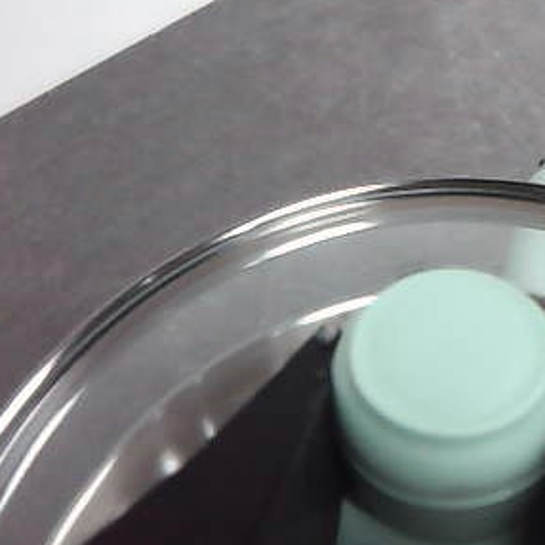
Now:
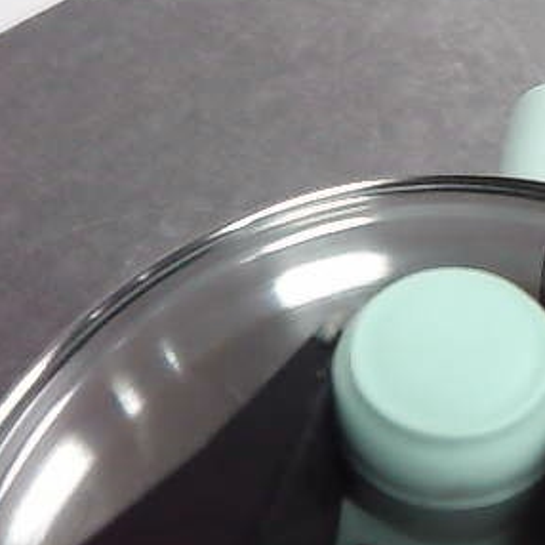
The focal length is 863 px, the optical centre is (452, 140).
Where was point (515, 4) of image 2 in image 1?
[531, 65]
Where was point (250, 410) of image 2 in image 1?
on the gripper
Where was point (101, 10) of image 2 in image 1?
[139, 70]
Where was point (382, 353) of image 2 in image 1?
moved
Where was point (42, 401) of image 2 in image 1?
moved
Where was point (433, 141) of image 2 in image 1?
hidden
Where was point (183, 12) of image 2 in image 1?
[216, 72]
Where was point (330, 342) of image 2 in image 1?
on the gripper
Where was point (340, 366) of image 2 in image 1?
on the gripper
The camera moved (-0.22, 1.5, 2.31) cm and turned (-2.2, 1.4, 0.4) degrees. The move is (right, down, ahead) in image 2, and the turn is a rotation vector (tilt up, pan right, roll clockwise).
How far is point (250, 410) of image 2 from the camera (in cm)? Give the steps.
Match in image 1: it moves with the camera, so can't triangulate
Depth ~ 9.5 cm
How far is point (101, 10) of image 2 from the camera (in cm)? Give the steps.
Match in image 1: (139, 70)
Lens distortion: small
Without the rotation = (139, 70) rotated by (2.2, -1.4, -0.4) degrees = (113, 38)
Shift in y = 38 - 10 = 28 px
Pixels from centre = 38 - 140 = -102 px
Depth = (focal length * move down - pixels from centre * move ahead) / shift = (863 * 1.5 - (-102) * 2.31) / 28 = (1294.5 - (-235.62)) / 28 = 1530.12 / 28 = 54.6 cm
